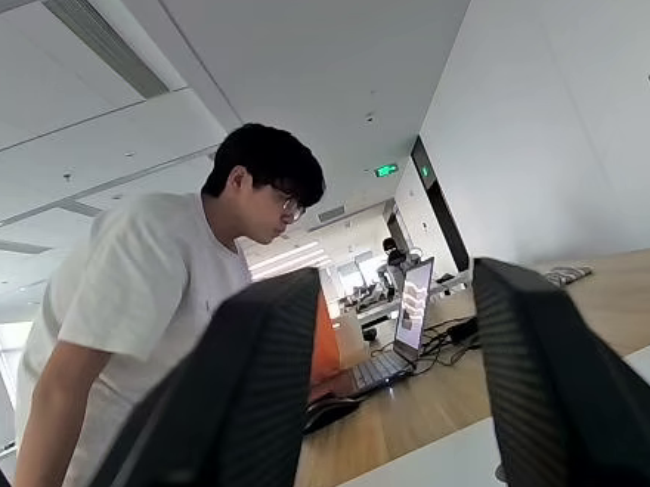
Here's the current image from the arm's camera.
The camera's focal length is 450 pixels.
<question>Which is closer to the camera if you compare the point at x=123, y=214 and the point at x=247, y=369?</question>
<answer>The point at x=247, y=369, by the look of it.</answer>
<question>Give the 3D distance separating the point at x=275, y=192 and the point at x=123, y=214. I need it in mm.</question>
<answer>About 281 millimeters.</answer>
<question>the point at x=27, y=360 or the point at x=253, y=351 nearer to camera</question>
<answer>It looks like the point at x=253, y=351 is nearer.</answer>
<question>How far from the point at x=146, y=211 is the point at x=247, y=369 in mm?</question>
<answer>It's about 854 millimeters.</answer>
